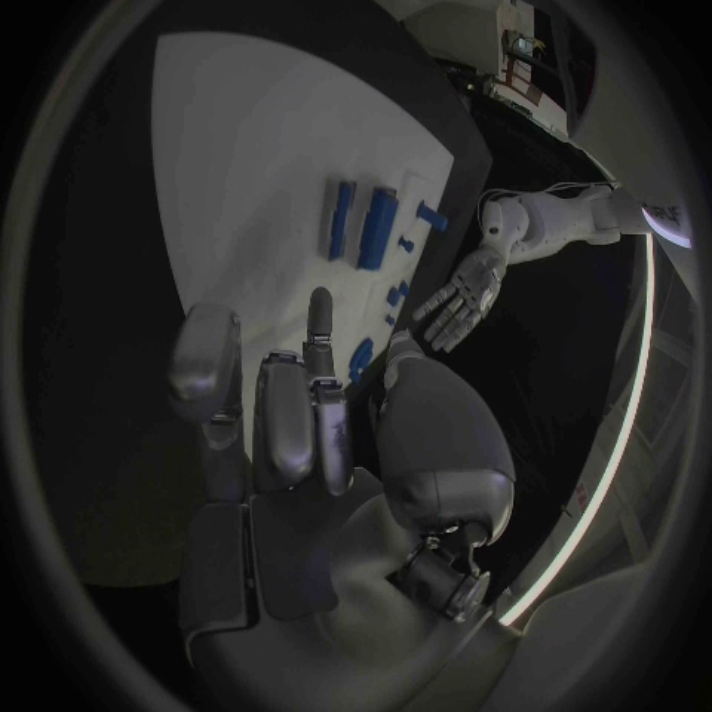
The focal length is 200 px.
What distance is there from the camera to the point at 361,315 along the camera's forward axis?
293 millimetres

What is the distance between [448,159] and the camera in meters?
0.236

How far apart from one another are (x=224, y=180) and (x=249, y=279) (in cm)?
5.8

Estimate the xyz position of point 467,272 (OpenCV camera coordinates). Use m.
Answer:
(0.222, -0.126, 0.326)

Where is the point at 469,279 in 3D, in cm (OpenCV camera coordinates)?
(22.2, -11.4, 32.4)

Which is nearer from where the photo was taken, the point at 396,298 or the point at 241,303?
the point at 241,303

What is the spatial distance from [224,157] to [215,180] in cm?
1.1

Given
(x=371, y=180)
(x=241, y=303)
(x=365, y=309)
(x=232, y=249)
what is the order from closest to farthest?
1. (x=232, y=249)
2. (x=241, y=303)
3. (x=371, y=180)
4. (x=365, y=309)

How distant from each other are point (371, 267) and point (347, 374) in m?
0.227

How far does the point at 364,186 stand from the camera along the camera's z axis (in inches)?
5.56

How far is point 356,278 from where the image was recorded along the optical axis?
230mm

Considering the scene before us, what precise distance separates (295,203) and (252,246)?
0.128 ft

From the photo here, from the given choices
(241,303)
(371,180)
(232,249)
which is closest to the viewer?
(232,249)

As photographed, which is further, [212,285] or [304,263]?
[304,263]

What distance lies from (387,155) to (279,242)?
0.128 m

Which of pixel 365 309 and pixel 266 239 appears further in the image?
pixel 365 309

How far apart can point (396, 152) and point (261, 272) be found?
6.43 inches

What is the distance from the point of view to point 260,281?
135 millimetres

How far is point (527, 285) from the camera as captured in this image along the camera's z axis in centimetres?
58.6

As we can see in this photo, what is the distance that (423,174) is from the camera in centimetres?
21.0

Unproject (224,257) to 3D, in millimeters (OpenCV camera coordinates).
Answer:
(-78, -49, 104)

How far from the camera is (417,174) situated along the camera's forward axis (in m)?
0.202

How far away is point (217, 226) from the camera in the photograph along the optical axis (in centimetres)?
9.0
